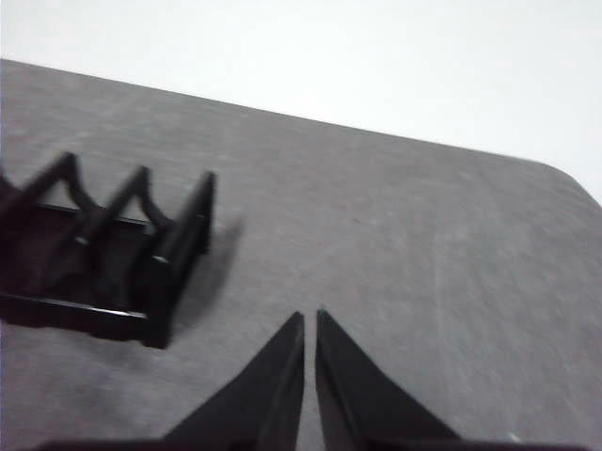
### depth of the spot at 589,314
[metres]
0.404 m

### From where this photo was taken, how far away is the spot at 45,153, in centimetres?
47.0 cm

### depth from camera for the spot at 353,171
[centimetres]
57.3 cm

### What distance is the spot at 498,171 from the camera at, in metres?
0.664 m

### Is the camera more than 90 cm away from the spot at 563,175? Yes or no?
no

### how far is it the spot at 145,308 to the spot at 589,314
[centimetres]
39.6 cm

